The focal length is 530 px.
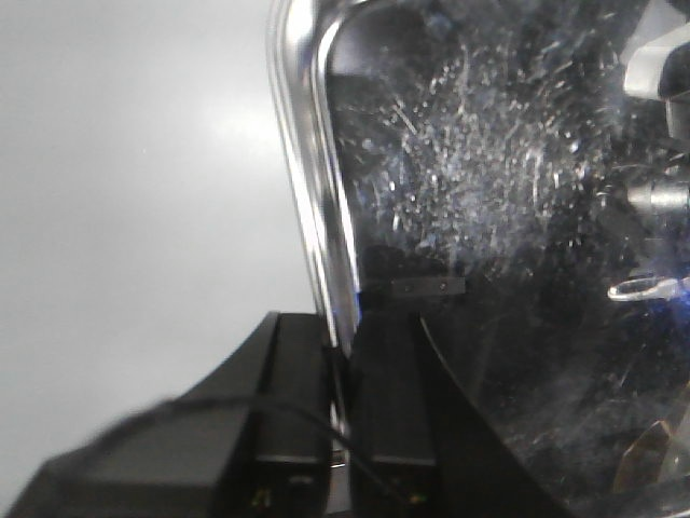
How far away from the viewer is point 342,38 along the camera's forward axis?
5.58 inches

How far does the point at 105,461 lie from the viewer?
0.206ft

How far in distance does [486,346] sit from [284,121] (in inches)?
3.64

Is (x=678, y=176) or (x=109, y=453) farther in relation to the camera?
(x=678, y=176)

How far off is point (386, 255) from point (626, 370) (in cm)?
9.2

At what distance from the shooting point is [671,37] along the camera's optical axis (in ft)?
0.490

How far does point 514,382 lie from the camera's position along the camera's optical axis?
0.549 feet

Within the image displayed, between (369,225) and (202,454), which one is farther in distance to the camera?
(369,225)

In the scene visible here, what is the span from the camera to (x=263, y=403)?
85 mm

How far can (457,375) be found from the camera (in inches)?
6.78

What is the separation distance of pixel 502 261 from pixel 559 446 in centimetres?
7.0

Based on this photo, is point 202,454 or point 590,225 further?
point 590,225

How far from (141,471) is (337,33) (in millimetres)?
116

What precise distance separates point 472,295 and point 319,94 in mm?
74

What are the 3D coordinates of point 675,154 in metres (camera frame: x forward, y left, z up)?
(0.160, -0.102, 0.024)

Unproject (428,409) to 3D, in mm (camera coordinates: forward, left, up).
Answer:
(85, -15, -28)

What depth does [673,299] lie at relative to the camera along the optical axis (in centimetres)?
17.1

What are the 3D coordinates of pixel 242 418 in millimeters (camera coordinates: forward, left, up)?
(76, 13, -26)

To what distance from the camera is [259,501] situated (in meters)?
0.080

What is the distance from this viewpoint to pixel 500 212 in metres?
0.156
